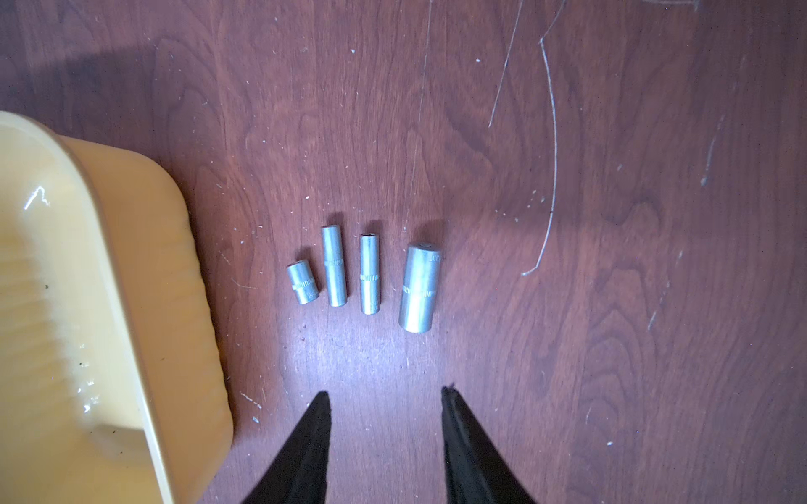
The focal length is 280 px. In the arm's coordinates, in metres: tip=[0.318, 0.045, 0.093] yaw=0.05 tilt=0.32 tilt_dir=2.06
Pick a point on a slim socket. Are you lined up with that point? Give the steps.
Slim socket: at (332, 233)
Where the gripper would land: (410, 323)
Offset right in the image ≈ -0.048 m
Offset up in the image ≈ 0.046 m
Image right, in the arm's axes = (cos(yaw), sin(yaw)) = (cos(0.05), sin(0.05)) = (0.999, 0.050)
Image up, in the arm's axes = (-sin(yaw), cos(yaw)) = (-0.050, 0.999)
Move = offset right × image right + offset up × image up = -0.048 × (0.999, 0.050) + 0.046 × (-0.050, 0.999) = (-0.050, 0.044) m
Target = tip + move = (0.318, 0.045) + (-0.050, 0.044) = (0.268, 0.089) m
Distance to move = √((-0.050)² + 0.044²) = 0.067 m
Lined up (within 0.02 m)? 0.067 ≥ 0.02, so no
